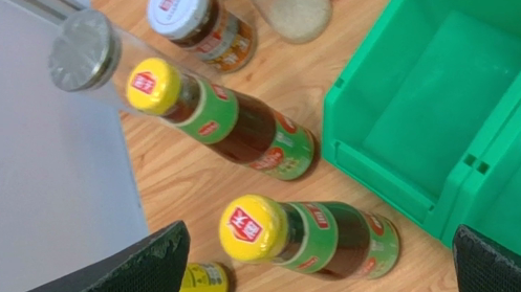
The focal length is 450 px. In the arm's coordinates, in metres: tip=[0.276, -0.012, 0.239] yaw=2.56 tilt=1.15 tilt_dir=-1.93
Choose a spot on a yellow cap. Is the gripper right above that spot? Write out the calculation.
Yellow cap: pixel (255, 220)
Where the gripper would land: (451, 263)
Offset right in the picture ≈ -0.054 m
Offset up in the picture ≈ 0.013 m
Picture right, in the arm's axes = (cos(yaw), sin(yaw)) = (cos(2.56), sin(2.56)) = (-0.836, 0.549)
Picture up, in the arm's axes = (-sin(yaw), cos(yaw)) = (-0.549, -0.836)
Move = offset right · picture right + offset up · picture up = -0.054 · (-0.836, 0.549) + 0.013 · (-0.549, -0.836) = (0.038, -0.041) m
Target = tip + move = (0.276, -0.012) + (0.038, -0.041) = (0.314, -0.053) m
Distance to move = √(0.038² + (-0.041)²) = 0.056 m
Lined up (within 0.02 m)? 0.056 ≥ 0.02, so no
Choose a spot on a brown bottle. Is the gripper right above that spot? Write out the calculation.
Brown bottle: pixel (226, 118)
Where the gripper would land: (451, 263)
Offset right in the picture ≈ -0.117 m
Offset up in the picture ≈ 0.091 m
Picture right, in the arm's axes = (cos(yaw), sin(yaw)) = (cos(2.56), sin(2.56)) = (-0.836, 0.549)
Picture up, in the arm's axes = (-sin(yaw), cos(yaw)) = (-0.549, -0.836)
Move = offset right · picture right + offset up · picture up = -0.117 · (-0.836, 0.549) + 0.091 · (-0.549, -0.836) = (0.048, -0.140) m
Target = tip + move = (0.276, -0.012) + (0.048, -0.140) = (0.324, -0.152) m
Distance to move = √(0.048² + (-0.140)²) = 0.148 m
Lined up (within 0.02 m)? 0.148 ≥ 0.02, so no
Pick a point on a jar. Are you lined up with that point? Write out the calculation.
Jar: pixel (190, 17)
Where the gripper would land: (451, 263)
Offset right in the picture ≈ -0.193 m
Offset up in the picture ≈ 0.208 m
Picture right, in the arm's axes = (cos(yaw), sin(yaw)) = (cos(2.56), sin(2.56)) = (-0.836, 0.549)
Picture up, in the arm's axes = (-sin(yaw), cos(yaw)) = (-0.549, -0.836)
Move = offset right · picture right + offset up · picture up = -0.193 · (-0.836, 0.549) + 0.208 · (-0.549, -0.836) = (0.047, -0.280) m
Target = tip + move = (0.276, -0.012) + (0.047, -0.280) = (0.323, -0.292) m
Distance to move = √(0.047² + (-0.280)²) = 0.284 m
Lined up (within 0.02 m)? 0.284 ≥ 0.02, so no
